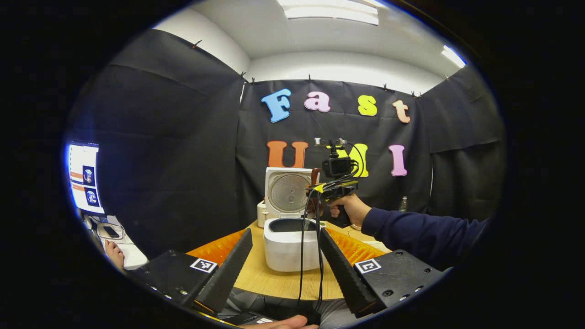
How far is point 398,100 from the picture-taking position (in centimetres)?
100.9

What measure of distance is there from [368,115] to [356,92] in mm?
284

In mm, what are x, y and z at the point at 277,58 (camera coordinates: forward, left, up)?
(1573, 223, 1842)

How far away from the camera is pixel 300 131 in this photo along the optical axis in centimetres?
111.4

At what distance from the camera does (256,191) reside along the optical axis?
42.41 inches

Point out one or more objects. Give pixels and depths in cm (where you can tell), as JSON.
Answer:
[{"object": "white canister", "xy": [262, 214], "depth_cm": 76.0}, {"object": "white rice cooker", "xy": [288, 248], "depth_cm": 35.3}, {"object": "wooden table", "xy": [274, 278]}, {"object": "monitor", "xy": [84, 178]}, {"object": "orange ribbed mat", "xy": [352, 246]}]

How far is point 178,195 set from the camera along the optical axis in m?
0.621

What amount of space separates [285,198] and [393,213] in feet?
1.431

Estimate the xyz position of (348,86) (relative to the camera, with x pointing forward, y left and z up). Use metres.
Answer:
(1.075, -0.515, 0.849)

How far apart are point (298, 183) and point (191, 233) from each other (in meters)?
0.765

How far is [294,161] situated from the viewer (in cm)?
110.3

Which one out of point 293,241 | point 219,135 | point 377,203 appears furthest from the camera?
point 377,203

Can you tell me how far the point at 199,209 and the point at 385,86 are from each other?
1992 mm

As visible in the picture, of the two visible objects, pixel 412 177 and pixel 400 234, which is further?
pixel 412 177

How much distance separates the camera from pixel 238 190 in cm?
107.1

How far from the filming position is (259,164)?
109.1 cm

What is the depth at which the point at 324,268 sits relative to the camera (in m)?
0.395
